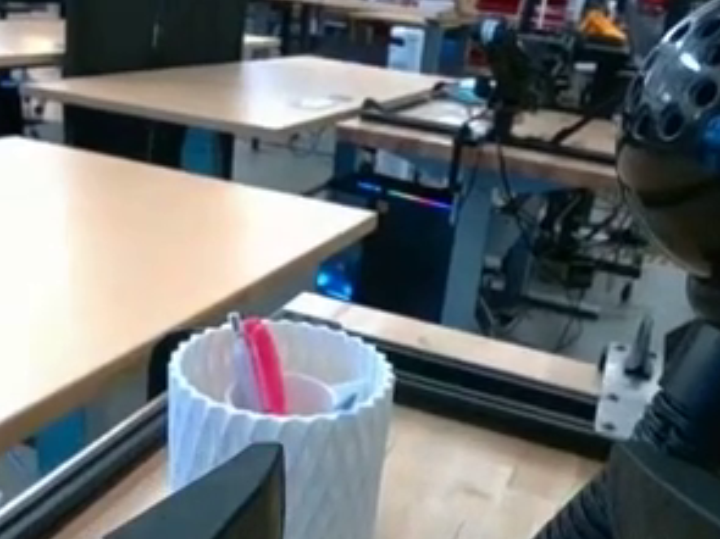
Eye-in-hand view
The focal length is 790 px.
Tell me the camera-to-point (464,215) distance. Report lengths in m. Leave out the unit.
2.05
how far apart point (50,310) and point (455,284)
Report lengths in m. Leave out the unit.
1.48
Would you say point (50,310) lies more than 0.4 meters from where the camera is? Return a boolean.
true
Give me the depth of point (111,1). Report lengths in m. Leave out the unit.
2.19
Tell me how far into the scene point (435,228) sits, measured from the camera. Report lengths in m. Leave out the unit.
2.15
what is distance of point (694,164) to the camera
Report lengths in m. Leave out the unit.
0.13
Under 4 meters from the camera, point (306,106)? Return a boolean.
true
